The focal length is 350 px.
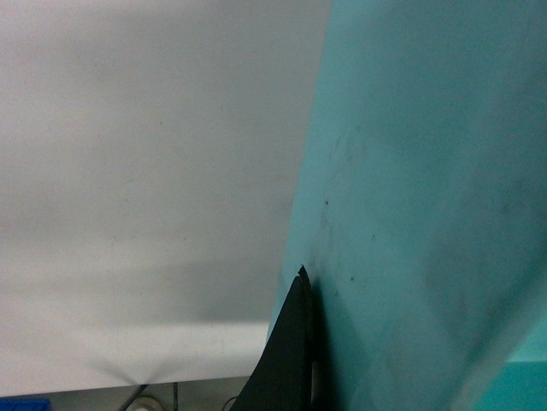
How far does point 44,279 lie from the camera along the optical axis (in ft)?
0.708

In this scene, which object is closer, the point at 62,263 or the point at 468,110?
the point at 468,110

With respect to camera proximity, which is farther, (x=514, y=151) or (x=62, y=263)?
(x=62, y=263)

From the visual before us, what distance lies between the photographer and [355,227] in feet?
0.241

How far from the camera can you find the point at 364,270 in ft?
0.222

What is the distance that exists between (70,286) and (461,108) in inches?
9.59

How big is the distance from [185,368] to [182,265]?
0.106m

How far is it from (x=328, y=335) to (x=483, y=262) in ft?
0.145

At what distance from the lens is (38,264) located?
8.25 inches

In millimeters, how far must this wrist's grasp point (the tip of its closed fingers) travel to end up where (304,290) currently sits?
13

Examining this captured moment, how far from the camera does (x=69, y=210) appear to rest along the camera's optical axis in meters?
0.197

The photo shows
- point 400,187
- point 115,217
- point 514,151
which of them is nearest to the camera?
point 514,151

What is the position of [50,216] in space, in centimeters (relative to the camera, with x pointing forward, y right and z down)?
(19.6, -13.2, 0.2)

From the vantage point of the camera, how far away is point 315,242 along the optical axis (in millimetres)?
101

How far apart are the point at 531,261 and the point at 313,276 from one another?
0.064m

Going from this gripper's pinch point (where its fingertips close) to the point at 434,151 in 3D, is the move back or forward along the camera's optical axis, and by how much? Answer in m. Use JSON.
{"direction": "back", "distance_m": 0.047}

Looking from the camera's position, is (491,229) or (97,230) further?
(97,230)

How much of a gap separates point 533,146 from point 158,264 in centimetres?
21.7

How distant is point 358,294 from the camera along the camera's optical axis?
6.8 centimetres

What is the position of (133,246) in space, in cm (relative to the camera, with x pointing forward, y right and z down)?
(21.2, -9.1, 2.0)

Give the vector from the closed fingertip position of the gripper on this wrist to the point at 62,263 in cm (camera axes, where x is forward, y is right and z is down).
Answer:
(11.2, -14.4, 0.8)

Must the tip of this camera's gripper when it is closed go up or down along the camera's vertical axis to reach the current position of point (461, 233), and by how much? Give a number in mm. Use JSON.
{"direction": "up", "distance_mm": 20}

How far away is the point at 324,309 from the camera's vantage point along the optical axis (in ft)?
0.266

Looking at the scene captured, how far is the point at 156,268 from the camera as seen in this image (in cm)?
22.3

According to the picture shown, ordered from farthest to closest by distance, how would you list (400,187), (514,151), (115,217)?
(115,217) > (400,187) > (514,151)

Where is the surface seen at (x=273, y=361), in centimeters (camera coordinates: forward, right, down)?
(7.0, -0.2, 3.0)

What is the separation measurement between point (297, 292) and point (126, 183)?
14.6cm
